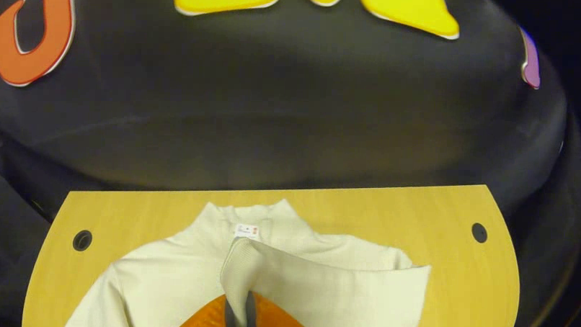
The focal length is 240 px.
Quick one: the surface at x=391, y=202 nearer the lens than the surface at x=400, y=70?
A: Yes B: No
B

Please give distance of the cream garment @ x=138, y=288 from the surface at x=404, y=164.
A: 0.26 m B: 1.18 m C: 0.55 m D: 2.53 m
C

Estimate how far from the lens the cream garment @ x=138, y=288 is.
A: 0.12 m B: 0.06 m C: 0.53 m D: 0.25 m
D

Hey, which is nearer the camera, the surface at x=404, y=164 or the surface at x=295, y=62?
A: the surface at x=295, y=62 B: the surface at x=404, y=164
A

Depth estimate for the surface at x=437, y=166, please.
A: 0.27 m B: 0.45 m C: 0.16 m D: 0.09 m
B

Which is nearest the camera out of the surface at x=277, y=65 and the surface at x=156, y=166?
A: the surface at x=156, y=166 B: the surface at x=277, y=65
B

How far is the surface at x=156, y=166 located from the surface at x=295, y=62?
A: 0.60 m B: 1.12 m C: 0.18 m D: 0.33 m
D

